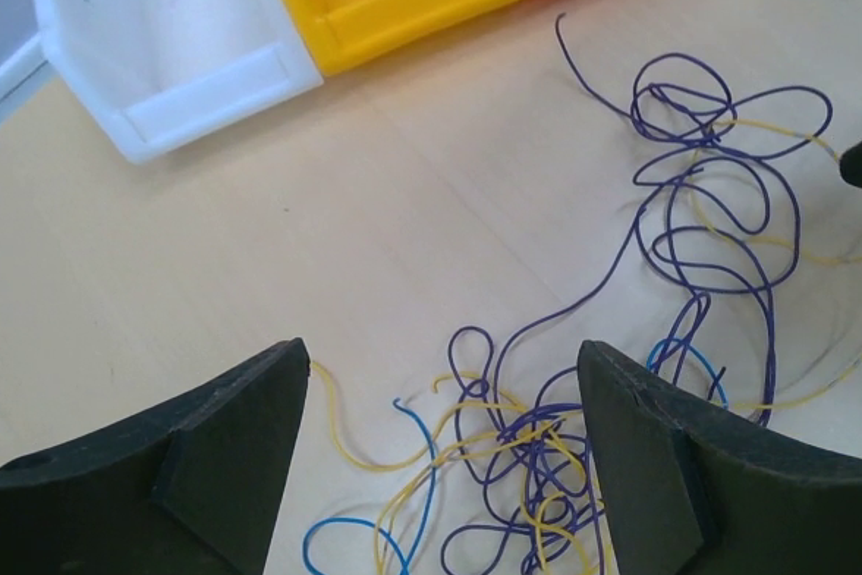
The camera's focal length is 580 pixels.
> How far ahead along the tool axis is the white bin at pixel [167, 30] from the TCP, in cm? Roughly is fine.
29 cm
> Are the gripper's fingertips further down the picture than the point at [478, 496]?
no
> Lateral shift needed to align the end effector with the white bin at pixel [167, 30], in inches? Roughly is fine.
left by 7 in
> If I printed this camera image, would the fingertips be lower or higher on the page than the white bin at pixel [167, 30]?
lower
